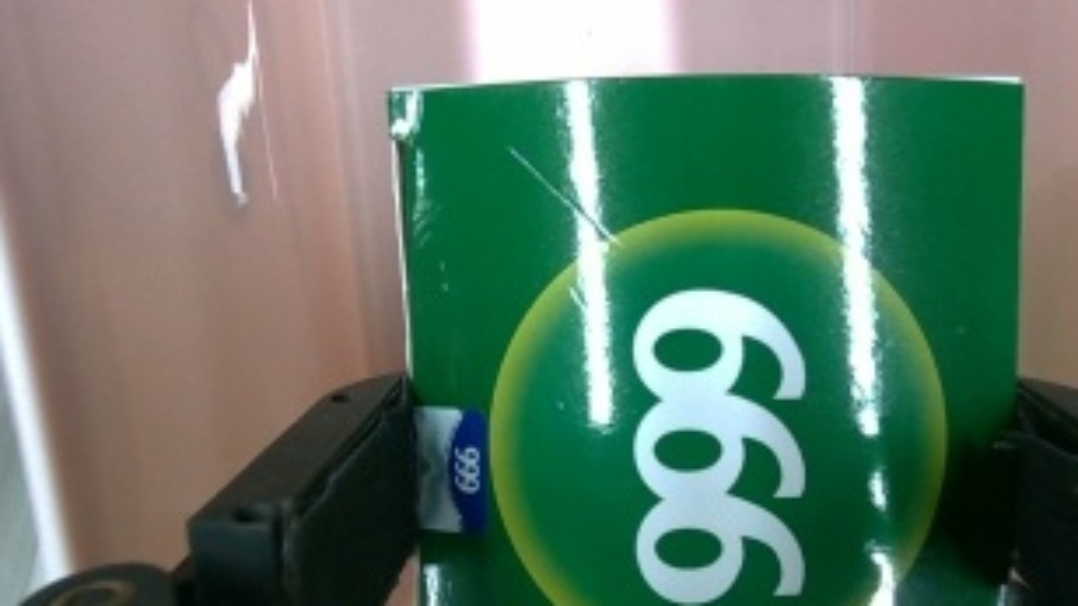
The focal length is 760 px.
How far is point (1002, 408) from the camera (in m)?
0.087
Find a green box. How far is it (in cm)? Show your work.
Location: (712, 250)
Opposite edges: (425, 432), (995, 432)
Size in the image = 995 - 425 = 570 px
Actual size: about 6.6 cm
Depth = focal length * actual size / size in the image = 760 * 6.6 / 570 = 8.8 cm
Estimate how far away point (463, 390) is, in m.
0.087
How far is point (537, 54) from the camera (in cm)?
20.7
